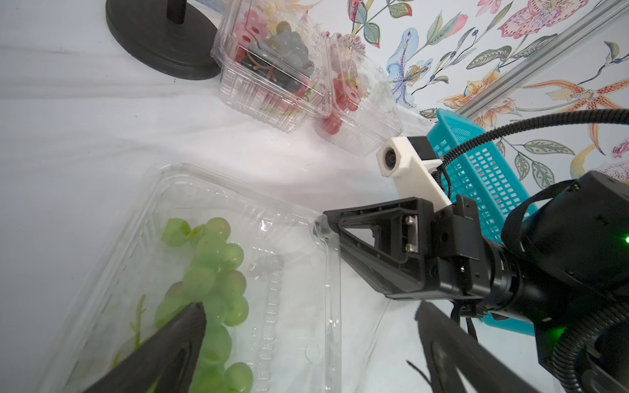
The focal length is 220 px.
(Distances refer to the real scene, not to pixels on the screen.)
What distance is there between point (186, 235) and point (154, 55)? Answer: Approx. 170 mm.
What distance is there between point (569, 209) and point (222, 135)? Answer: Approx. 280 mm.
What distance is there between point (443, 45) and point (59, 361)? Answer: Approx. 663 mm.
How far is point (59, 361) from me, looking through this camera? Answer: Approx. 114 mm.
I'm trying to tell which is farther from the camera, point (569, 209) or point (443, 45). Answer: Point (443, 45).
